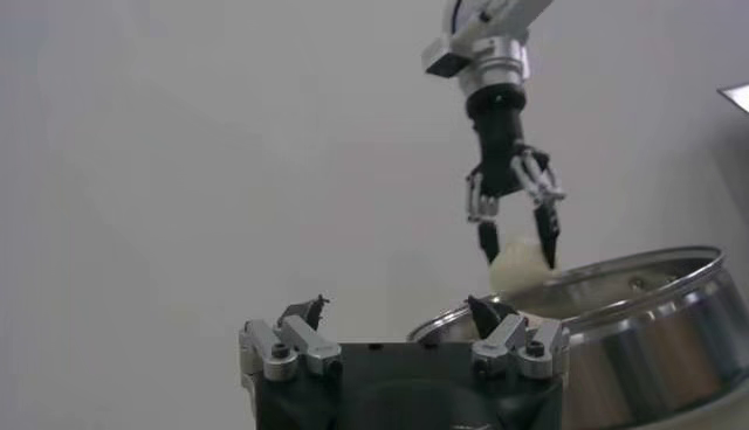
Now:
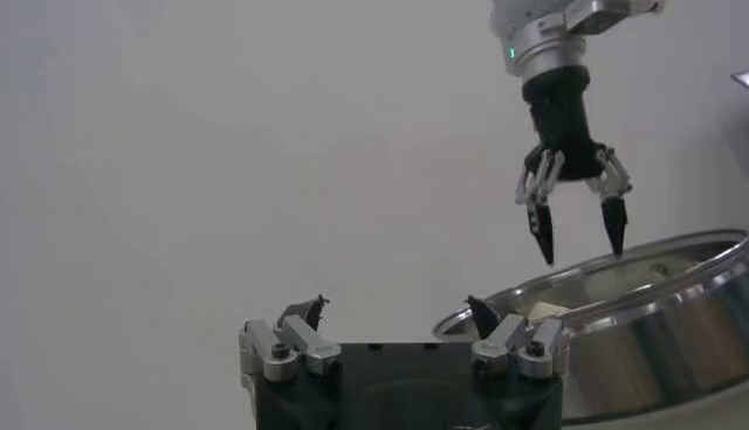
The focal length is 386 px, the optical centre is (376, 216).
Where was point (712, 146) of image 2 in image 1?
[698, 162]
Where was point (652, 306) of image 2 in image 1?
[625, 323]
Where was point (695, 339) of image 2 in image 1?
[666, 358]
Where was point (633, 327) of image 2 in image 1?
[605, 344]
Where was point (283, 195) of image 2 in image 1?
[269, 197]
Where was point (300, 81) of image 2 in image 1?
[290, 82]
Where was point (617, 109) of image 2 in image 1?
[606, 121]
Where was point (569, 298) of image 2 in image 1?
[550, 310]
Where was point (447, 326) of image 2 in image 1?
[423, 333]
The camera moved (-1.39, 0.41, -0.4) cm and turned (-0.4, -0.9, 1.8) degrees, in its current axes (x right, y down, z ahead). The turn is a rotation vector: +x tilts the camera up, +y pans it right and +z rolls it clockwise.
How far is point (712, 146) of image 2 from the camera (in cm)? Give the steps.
Same point in image 1: (698, 162)
Lens distortion: small
Corrected for the turn = (698, 162) rotated by (0.4, 0.9, -1.8) degrees = (707, 148)
Parallax in x = 707 - 712 = -5 px, too small to triangulate
Depth by eye ~ 82.6 cm
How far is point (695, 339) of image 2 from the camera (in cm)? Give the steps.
Same point in image 1: (666, 358)
Lens distortion: small
Corrected for the turn = (666, 358) rotated by (0.4, 0.9, -1.8) degrees = (679, 347)
Parallax in x = 679 - 695 = -16 px
Pixels from centre = 679 - 376 = 303 px
Depth = (focal length * move right - pixels from centre * move ahead) / parallax = (386 * (-1.39) - 303 * (-0.4)) / (-16) = (-536.54 - (-121.2)) / (-16) = -415.34 / (-16) = 26.0 cm
